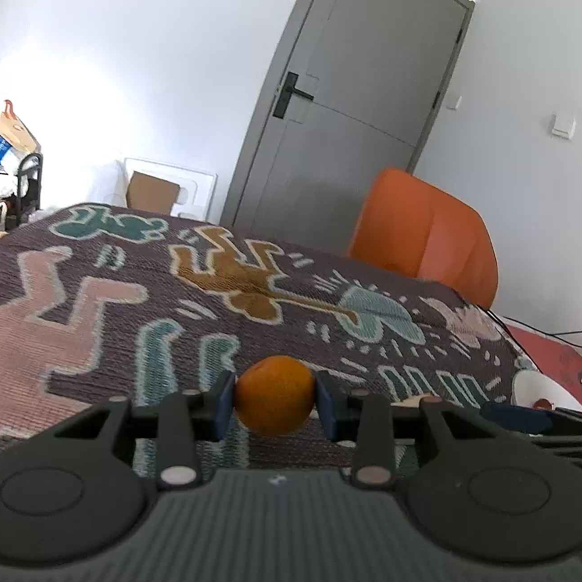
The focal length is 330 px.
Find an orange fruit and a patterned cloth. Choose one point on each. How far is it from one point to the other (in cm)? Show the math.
Orange fruit: pixel (274, 399), depth ~ 12.3 cm
Patterned cloth: pixel (92, 304), depth ~ 22.2 cm
Gap across the image ~ 14.0 cm
Depth gap = 22.2 - 12.3 = 9.9 cm
Total distance = sqrt(gap across the image**2 + depth gap**2) = sqrt(14.0**2 + 9.9**2) = 17.1 cm
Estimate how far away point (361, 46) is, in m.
1.207
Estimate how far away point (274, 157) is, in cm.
148.0
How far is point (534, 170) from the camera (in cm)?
84.9
